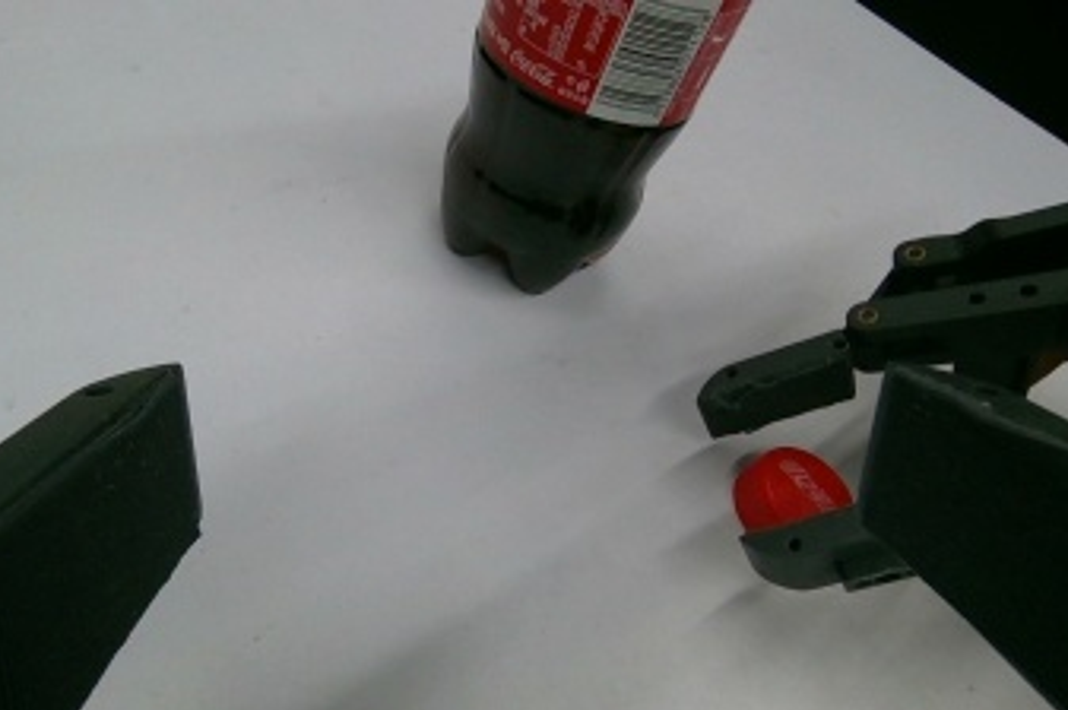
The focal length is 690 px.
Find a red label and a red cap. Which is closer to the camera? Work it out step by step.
Red label: pixel (613, 55), depth ≈ 15.7 cm
Red cap: pixel (790, 486), depth ≈ 18.3 cm
Depths: 15.7 < 18.3
Closer to the camera: red label
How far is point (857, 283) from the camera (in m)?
0.272
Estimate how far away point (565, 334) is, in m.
0.214
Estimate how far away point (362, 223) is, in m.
0.219
